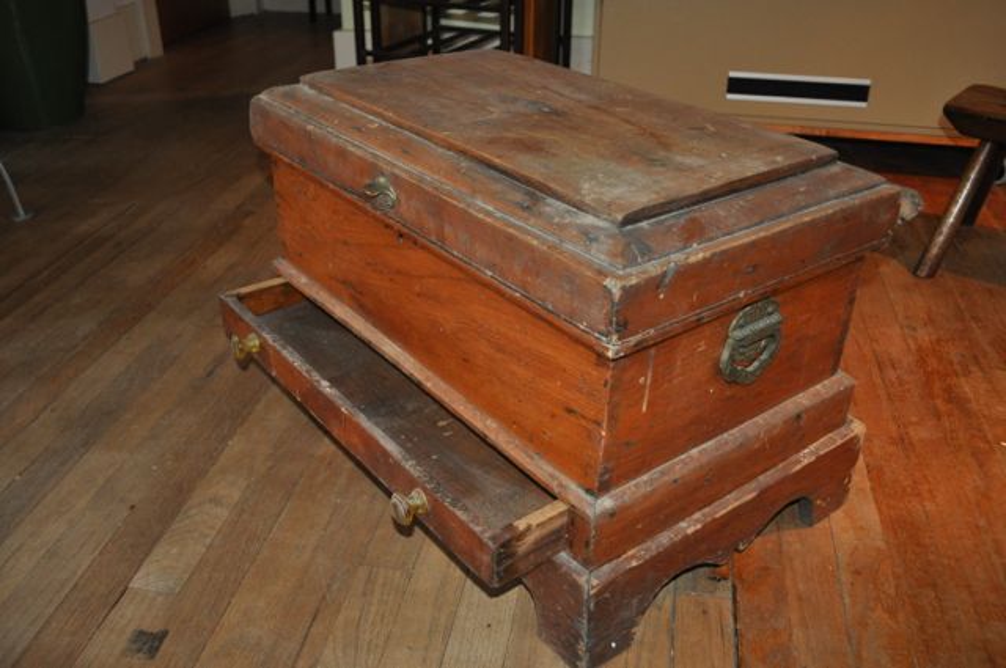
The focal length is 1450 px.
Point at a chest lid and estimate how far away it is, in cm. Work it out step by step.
Location: (577, 187)
Opposite edges: (252, 117), (874, 244)
Size in pixels = sqrt((874 - 252)^2 + (244 - 117)^2) = 635 px
Actual size: about 62.1 cm
Distance from the camera = focal length * actual size / size in pixels = 1450 * 62.1 / 635 = 141.8 cm
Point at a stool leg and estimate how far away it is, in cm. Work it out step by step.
Location: (959, 206)
Opposite edges: (921, 277), (994, 143)
Size in pixels = sqrt((994 - 921)^2 + (277 - 143)^2) = 153 px
Actual size: about 22.5 cm
Distance from the camera = focal length * actual size / size in pixels = 1450 * 22.5 / 153 = 213.2 cm
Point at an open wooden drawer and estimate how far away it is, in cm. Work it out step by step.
Location: (400, 436)
Opposite edges: (233, 291), (544, 558)
Size in pixels = sqrt((544 - 233)^2 + (558 - 291)^2) = 410 px
Actual size: about 43.1 cm
Distance from the camera = focal length * actual size / size in pixels = 1450 * 43.1 / 410 = 152.4 cm
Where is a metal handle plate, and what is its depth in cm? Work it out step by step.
Location: (752, 341)
Opposite edges: (731, 381), (772, 299)
Size in pixels = sqrt((772 - 731)^2 + (381 - 299)^2) = 92 px
Actual size: about 9.0 cm
Distance from the camera = focal length * actual size / size in pixels = 1450 * 9.0 / 92 = 141.8 cm
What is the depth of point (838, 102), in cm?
248.9
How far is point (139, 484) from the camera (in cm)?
168.7
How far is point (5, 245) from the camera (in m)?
2.256
